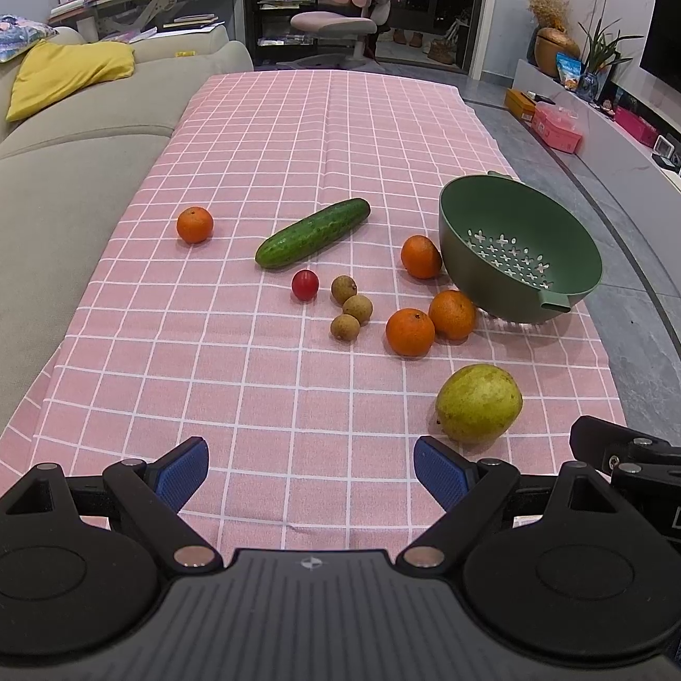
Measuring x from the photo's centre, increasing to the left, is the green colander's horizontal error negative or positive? Negative
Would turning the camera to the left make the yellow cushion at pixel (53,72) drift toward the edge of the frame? No
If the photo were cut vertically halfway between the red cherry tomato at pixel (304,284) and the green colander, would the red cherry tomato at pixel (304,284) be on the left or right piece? Left
